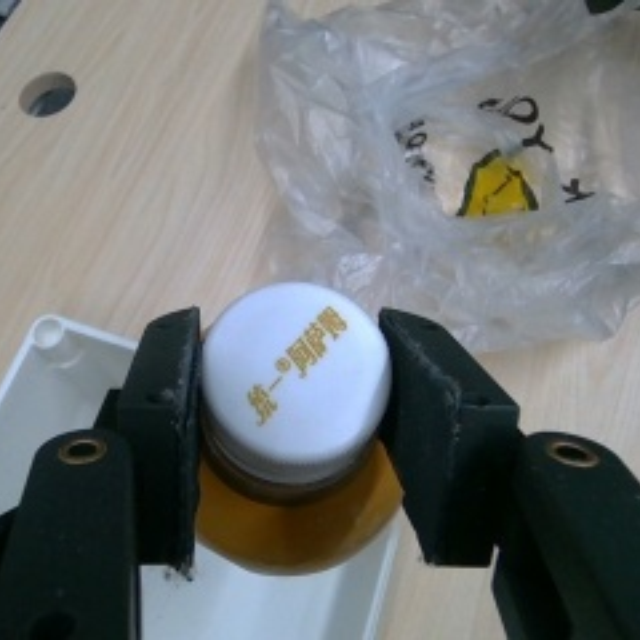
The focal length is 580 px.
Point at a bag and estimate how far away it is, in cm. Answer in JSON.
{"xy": [473, 153], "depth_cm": 40.3}
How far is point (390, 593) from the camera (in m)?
0.31
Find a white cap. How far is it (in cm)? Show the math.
Location: (297, 353)
Opposite edges: (204, 384), (388, 384)
Span in the image = 388 - 204 = 184 px
True span ~ 2.8 cm
Distance = focal length * true span / span in the image = 580 * 2.8 / 184 = 8.8 cm
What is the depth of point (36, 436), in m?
0.33
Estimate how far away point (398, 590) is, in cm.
31.0
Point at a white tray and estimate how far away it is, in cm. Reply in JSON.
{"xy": [238, 604], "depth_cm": 31.5}
